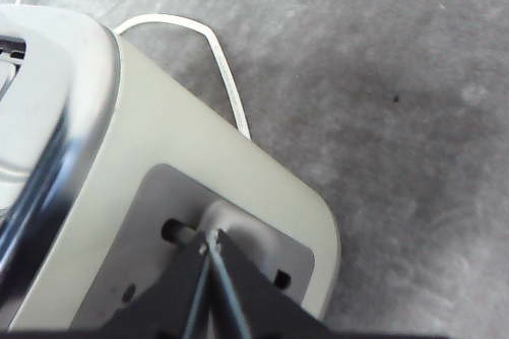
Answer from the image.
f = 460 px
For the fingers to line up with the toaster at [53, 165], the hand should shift 4 cm left.
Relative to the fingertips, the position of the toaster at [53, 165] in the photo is higher.
